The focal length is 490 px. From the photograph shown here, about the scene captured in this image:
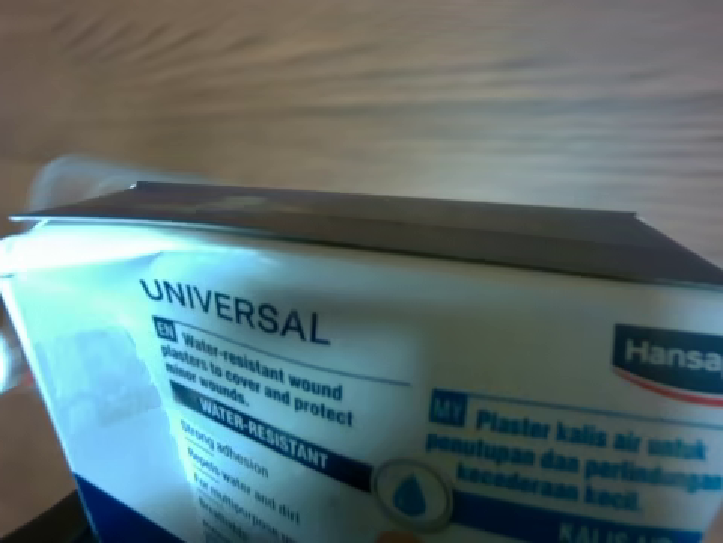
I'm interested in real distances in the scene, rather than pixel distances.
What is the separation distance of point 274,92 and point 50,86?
19.3 cm

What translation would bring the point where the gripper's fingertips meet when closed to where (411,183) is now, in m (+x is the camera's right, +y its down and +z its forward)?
(0.037, -0.092, 0.224)

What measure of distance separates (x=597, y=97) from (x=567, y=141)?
0.03 metres

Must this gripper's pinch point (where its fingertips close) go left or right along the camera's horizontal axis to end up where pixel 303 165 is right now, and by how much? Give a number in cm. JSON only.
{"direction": "left", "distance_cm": 3.5}

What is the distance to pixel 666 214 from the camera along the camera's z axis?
0.952 ft

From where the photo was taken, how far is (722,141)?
0.934 feet

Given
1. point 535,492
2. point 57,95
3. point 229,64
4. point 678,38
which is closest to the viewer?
point 535,492

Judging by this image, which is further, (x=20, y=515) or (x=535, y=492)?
(x=20, y=515)

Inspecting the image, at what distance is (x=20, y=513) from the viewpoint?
0.38 m

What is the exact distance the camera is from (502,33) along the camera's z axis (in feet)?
1.01

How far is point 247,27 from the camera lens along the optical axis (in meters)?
0.34

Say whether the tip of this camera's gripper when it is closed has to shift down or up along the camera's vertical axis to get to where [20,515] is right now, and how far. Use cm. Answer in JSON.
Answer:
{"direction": "down", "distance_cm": 16.4}

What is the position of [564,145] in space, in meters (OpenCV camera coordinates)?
(0.122, -0.076, 0.301)

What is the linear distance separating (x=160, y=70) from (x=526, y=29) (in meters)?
0.26

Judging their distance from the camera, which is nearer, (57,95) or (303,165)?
(303,165)

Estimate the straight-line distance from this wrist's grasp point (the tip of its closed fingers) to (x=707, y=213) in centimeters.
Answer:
28.6

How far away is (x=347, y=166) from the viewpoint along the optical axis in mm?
328

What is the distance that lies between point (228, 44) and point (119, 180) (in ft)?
0.43

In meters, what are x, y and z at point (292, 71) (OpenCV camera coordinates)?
(-0.048, -0.138, 0.335)

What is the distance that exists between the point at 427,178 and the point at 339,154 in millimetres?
61

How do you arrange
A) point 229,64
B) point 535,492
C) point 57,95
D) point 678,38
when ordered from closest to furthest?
1. point 535,492
2. point 678,38
3. point 229,64
4. point 57,95

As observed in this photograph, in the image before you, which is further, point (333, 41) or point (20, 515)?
point (20, 515)

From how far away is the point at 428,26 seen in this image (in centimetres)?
31.7

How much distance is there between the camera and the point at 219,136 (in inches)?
13.62

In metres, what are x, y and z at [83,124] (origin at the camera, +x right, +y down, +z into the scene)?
(-0.218, -0.115, 0.369)

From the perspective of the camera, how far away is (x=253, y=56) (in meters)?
0.34
